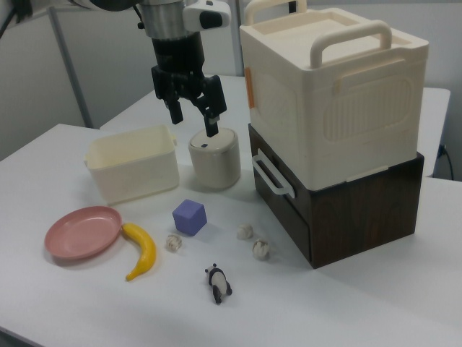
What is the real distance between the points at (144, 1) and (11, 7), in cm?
17.3
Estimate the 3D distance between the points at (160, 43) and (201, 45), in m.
0.06
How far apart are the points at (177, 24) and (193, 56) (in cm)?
5.6
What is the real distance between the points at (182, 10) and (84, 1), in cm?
13.1
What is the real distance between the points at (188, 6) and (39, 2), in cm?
20.3
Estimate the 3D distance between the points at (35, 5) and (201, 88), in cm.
25.9
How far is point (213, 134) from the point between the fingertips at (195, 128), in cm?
5.5
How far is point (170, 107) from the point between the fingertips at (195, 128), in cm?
5.8
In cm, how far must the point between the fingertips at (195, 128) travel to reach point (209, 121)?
5.8
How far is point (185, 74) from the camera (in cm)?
68.3
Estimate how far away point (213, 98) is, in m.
0.67
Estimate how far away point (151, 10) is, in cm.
61.3
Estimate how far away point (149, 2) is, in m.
0.62
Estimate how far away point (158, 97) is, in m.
0.77
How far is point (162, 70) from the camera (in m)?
0.68
